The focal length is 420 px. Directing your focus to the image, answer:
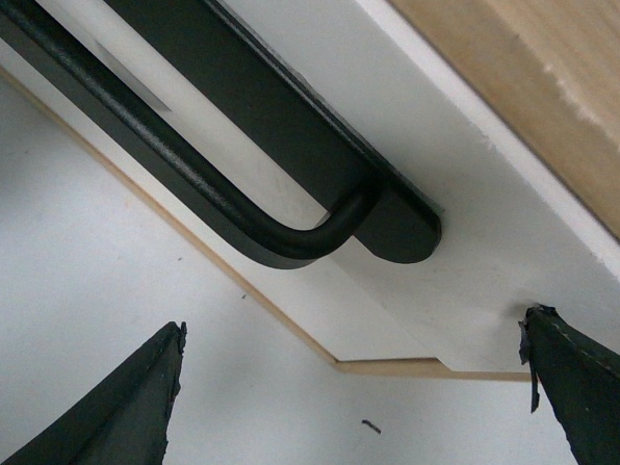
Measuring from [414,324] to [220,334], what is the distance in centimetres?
14.8

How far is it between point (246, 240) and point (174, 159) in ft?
0.072

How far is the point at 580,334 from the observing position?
8.6 centimetres

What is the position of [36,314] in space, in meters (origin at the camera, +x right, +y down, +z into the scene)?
(-0.149, 0.045, 0.220)

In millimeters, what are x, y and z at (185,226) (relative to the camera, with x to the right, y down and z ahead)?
(-79, -4, 261)

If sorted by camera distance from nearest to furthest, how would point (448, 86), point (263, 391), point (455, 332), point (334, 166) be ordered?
point (448, 86) → point (334, 166) → point (455, 332) → point (263, 391)

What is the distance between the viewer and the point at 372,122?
88 mm

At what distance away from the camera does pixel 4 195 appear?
230 mm

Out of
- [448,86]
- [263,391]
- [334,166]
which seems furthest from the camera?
[263,391]

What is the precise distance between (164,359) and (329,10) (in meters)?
0.078

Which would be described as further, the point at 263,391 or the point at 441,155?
the point at 263,391

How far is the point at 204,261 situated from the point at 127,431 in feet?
0.643

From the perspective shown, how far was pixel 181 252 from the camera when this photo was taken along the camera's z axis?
0.263 meters

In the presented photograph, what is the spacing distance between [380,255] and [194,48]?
0.234 ft

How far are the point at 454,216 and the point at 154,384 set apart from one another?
2.95 inches

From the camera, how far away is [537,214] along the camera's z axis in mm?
82

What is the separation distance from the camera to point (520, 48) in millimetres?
70

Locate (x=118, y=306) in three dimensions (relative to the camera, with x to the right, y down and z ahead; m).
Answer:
(-0.112, 0.043, 0.238)

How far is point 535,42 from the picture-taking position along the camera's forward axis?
71 millimetres

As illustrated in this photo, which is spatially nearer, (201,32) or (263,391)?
(201,32)

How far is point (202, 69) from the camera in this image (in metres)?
0.096

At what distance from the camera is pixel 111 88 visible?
0.084m

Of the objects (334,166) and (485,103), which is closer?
(485,103)
